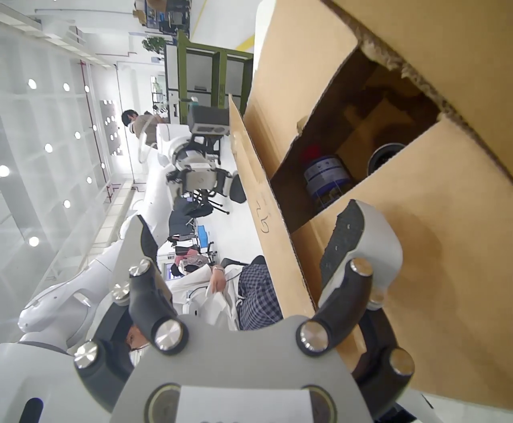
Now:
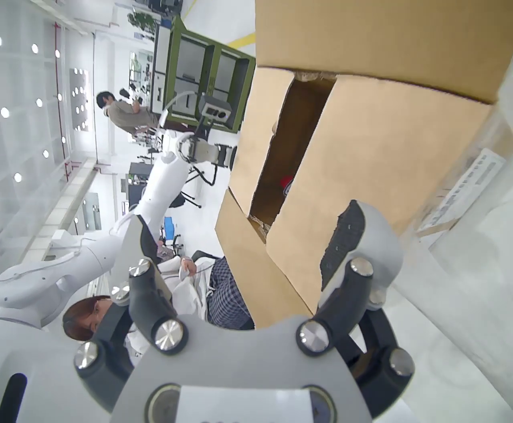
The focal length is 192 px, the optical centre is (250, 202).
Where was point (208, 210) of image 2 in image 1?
[236, 215]
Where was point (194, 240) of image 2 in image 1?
[227, 246]
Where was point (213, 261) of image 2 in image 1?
[241, 268]
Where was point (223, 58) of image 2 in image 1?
[230, 63]
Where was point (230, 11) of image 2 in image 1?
[233, 16]
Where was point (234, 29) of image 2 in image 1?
[240, 33]
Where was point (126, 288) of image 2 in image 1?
on the gripper
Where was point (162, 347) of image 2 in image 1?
on the gripper
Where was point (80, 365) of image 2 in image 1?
on the gripper
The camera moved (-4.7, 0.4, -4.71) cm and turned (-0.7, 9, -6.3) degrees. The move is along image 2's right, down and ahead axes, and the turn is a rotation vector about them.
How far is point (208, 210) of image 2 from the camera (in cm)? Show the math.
In image 1: (236, 215)
Lens distortion: small
Without the rotation = (236, 215) rotated by (0.7, -9, 6.3) degrees = (204, 210)
Shift in x = 204 - 208 = -4 px, too small to triangulate
Estimated depth ≈ 267.4 cm
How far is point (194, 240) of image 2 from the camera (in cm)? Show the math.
In image 1: (227, 246)
Lens distortion: small
Without the rotation = (227, 246) rotated by (0.7, -9, 6.3) degrees = (191, 240)
Shift in x = 191 - 194 = -3 px, too small to triangulate
Estimated depth ≈ 313.7 cm
